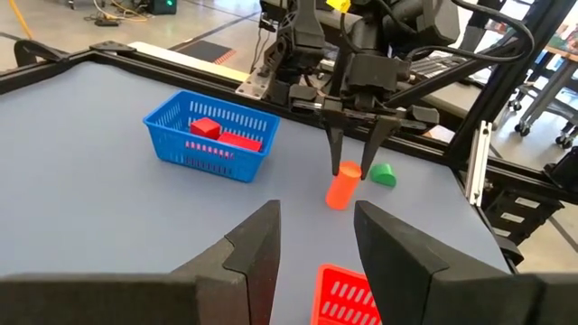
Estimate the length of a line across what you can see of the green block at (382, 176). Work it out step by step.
True size ≈ 3.7 cm
Edge pixels: (380, 185), (387, 163)
Size in pixels = √((387 - 380)² + (185 - 163)²) = 23 px
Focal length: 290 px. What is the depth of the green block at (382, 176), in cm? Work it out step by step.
Depth = focal length × true size / size in pixels = 290 × 3.7 / 23 = 46.7 cm
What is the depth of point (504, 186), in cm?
57.5
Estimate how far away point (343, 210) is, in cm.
39.4
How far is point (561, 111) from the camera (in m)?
3.67
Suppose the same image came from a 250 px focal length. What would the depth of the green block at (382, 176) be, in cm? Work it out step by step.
Depth = focal length × true size / size in pixels = 250 × 3.7 / 23 = 40.2 cm
